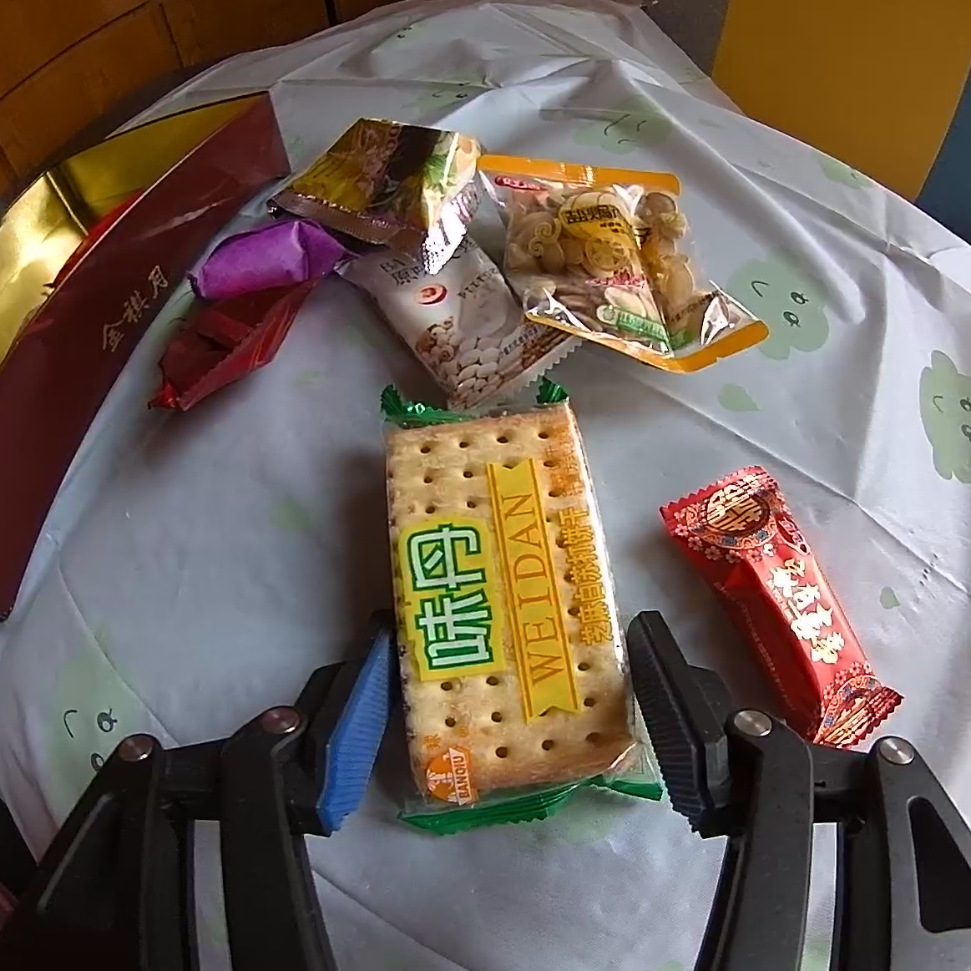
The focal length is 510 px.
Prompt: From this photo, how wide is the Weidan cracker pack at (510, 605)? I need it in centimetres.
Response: 5 centimetres

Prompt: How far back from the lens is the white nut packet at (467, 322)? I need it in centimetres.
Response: 14 centimetres

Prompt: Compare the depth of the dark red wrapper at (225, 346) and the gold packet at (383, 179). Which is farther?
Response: the gold packet

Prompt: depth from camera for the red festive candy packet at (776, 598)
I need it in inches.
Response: 4 inches

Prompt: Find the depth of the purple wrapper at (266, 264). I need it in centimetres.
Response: 15 centimetres

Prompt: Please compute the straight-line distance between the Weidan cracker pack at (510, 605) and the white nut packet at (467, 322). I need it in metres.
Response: 0.08 metres

